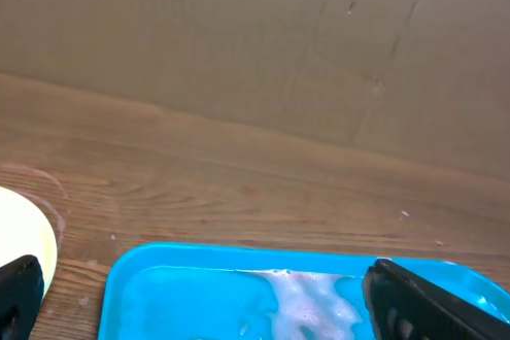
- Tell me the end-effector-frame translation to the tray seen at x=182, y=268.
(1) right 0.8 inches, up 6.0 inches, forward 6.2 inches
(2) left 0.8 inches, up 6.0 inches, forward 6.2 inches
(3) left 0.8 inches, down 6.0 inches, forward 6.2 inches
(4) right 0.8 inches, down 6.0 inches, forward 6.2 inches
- 3
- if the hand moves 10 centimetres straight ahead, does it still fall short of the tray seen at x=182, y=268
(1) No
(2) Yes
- 2
